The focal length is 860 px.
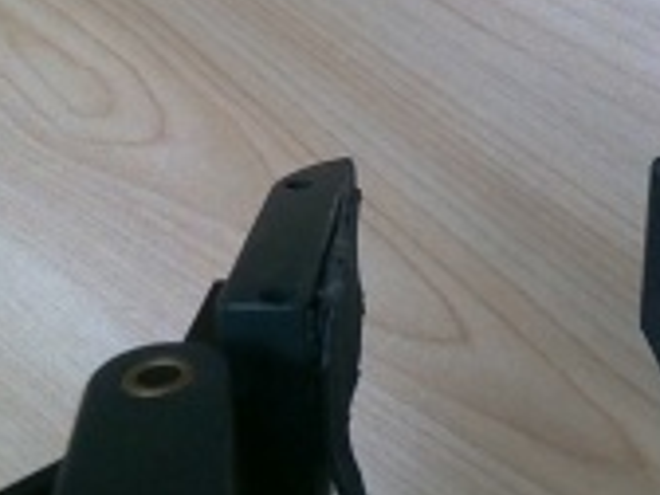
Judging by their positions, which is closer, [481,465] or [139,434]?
[139,434]

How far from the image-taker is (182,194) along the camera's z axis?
0.183 metres

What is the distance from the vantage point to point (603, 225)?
0.539 feet

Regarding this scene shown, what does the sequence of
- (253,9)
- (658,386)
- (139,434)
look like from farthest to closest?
(253,9) > (658,386) > (139,434)

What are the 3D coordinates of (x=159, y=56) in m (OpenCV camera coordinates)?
(-0.037, -0.042, 0.188)

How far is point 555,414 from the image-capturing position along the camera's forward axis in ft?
0.534

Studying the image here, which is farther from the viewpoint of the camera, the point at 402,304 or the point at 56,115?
the point at 56,115

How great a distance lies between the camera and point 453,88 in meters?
0.174

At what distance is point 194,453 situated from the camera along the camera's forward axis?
0.210 ft

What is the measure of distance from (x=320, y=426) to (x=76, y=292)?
120 millimetres

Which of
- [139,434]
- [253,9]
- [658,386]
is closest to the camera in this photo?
[139,434]

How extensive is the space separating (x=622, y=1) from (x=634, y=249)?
0.169ft

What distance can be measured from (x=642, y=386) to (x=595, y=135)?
0.050 meters

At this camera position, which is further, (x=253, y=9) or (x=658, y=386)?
(x=253, y=9)

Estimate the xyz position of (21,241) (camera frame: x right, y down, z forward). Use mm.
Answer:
(-64, -2, 190)

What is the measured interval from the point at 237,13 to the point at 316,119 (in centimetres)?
3.0

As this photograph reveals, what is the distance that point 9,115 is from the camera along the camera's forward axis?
0.194 m

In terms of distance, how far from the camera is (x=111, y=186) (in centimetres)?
18.7

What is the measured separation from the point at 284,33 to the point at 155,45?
0.029 metres

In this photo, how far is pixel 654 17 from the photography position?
0.166 m

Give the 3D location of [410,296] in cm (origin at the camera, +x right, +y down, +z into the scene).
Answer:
(1.6, 1.0, 17.1)

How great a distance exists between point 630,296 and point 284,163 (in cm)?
7.5

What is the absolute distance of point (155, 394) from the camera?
0.233ft
